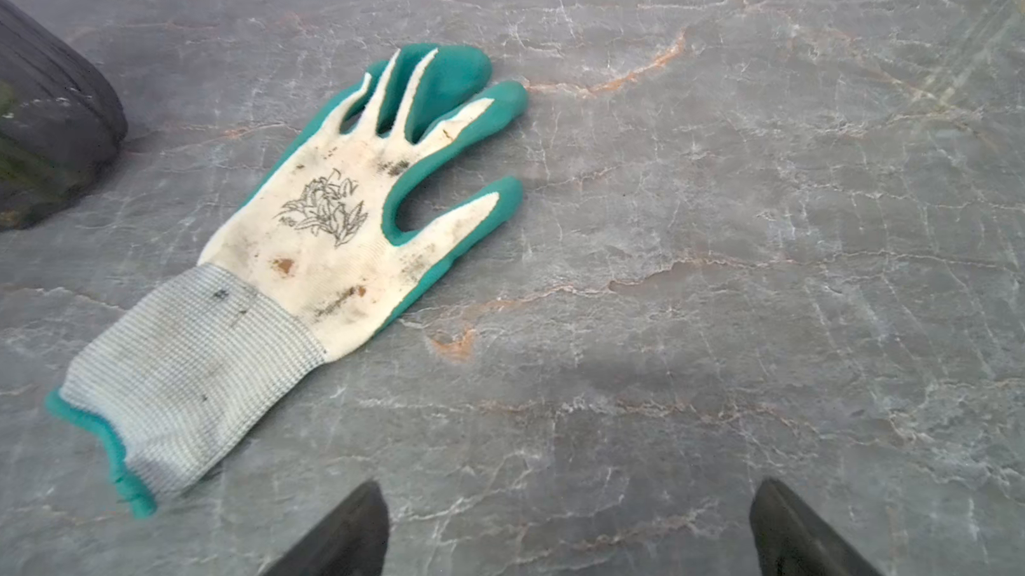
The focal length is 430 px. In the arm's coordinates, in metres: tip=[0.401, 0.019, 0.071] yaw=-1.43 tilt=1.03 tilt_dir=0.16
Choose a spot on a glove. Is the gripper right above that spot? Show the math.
Glove: pixel (311, 270)
Where the gripper would land: (574, 527)
Offset right in the picture: about -0.108 m
Offset up in the picture: about 0.085 m
Picture right, in the arm's axes = (cos(yaw), sin(yaw)) = (cos(-1.43), sin(-1.43)) = (0.140, -0.990)
Picture up, in the arm's axes = (-sin(yaw), cos(yaw)) = (0.990, 0.140)
Move = offset right * picture right + offset up * picture up = -0.108 * (0.140, -0.990) + 0.085 * (0.990, 0.140) = (0.069, 0.119) m
New position = tip + move = (0.401, 0.019) + (0.069, 0.119) = (0.470, 0.138) m
Length of the move = sqrt(0.069^2 + 0.119^2) = 0.138 m
Lined up (within 0.02 m)? 0.138 >= 0.02, so no
